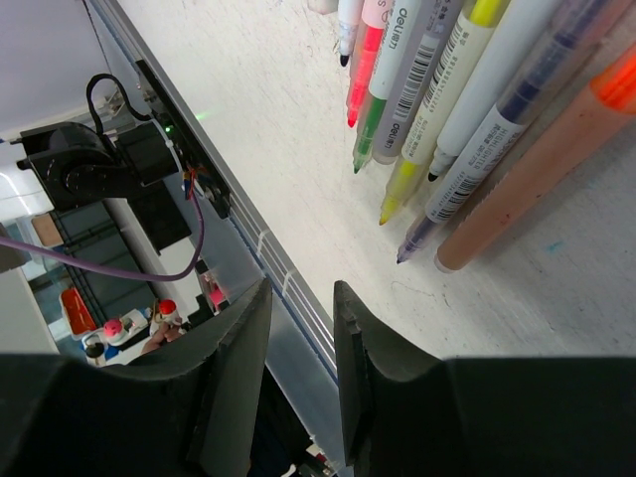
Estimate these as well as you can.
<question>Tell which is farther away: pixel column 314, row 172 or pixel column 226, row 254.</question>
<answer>pixel column 226, row 254</answer>
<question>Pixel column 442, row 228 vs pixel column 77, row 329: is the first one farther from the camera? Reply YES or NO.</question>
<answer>NO</answer>
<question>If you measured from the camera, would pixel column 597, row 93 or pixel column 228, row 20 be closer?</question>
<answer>pixel column 597, row 93</answer>
